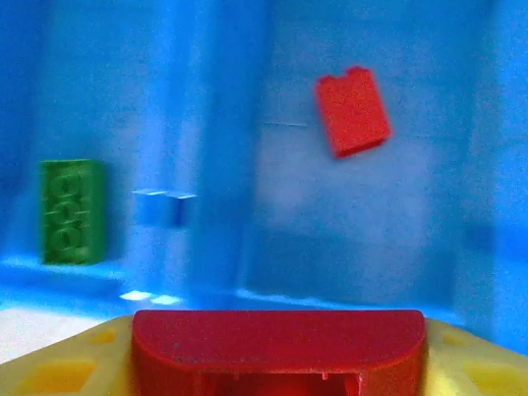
Trading the positions of the small green brick at pixel [71, 183] and the red lego at pixel [354, 113], which of them, the red lego at pixel [354, 113] or the small green brick at pixel [71, 183], moves to the right? the small green brick
Horizontally speaking, is the red lego at pixel [354, 113] between the small green brick at pixel [71, 183] and the right edge of the image? yes
